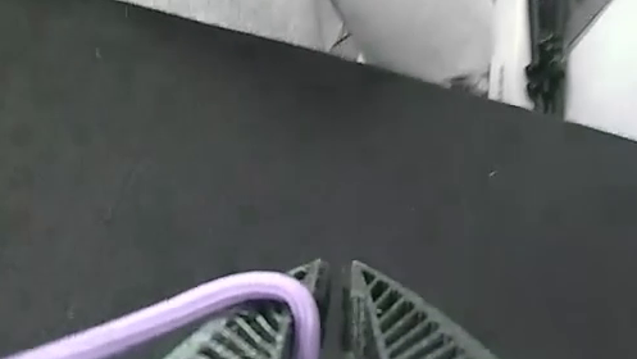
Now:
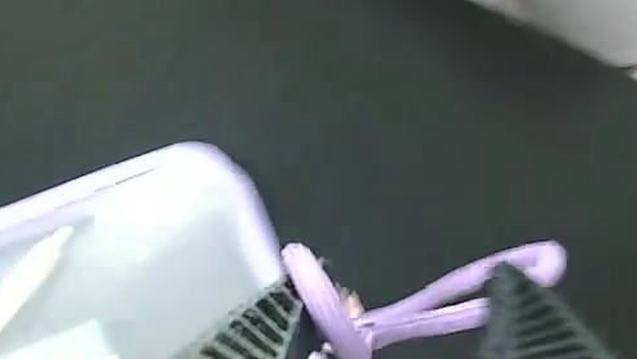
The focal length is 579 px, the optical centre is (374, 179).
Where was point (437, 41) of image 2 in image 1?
[242, 81]
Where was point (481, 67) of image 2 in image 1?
[287, 98]
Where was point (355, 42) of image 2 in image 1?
[159, 94]
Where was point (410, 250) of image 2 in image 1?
hidden
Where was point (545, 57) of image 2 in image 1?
[348, 79]
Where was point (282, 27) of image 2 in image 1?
[81, 91]
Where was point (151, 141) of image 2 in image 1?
out of view
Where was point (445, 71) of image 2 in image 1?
[252, 107]
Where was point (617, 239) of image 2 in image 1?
[437, 234]
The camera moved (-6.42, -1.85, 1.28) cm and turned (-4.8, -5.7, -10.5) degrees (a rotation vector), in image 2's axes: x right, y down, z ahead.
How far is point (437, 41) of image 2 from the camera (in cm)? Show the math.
In image 1: (242, 81)
Lens distortion: small
Corrected for the turn = (242, 81) rotated by (4.8, 5.7, 10.5) degrees = (324, 15)
Shift in x = 324 - 437 = -113 px
Pixels from centre = 324 - 374 = -50 px
Depth = (focal length * move right - pixels from centre * move ahead) / shift = (579 * (-6.42) - (-50) * 1.28) / (-113) = (-3717.18 - (-64)) / (-113) = -3653.18 / (-113) = 32.3 cm
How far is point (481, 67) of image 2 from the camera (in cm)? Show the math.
In image 1: (287, 98)
Lens distortion: small
Corrected for the turn = (287, 98) rotated by (4.8, 5.7, 10.5) degrees = (365, 40)
Shift in x = 365 - 481 = -116 px
Pixels from centre = 365 - 374 = -9 px
Depth = (focal length * move right - pixels from centre * move ahead) / shift = (579 * (-6.42) - (-9) * 1.28) / (-116) = (-3717.18 - (-11.52)) / (-116) = -3705.66 / (-116) = 31.9 cm
